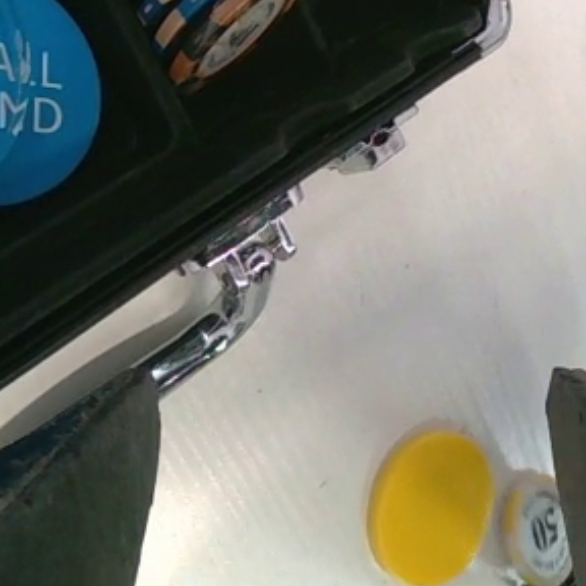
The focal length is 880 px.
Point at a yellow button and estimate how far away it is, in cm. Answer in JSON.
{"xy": [432, 493], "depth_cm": 27.9}
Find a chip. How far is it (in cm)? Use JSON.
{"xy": [235, 23], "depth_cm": 19.1}
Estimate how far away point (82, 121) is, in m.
0.195
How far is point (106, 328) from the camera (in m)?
0.214
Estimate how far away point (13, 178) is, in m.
0.186
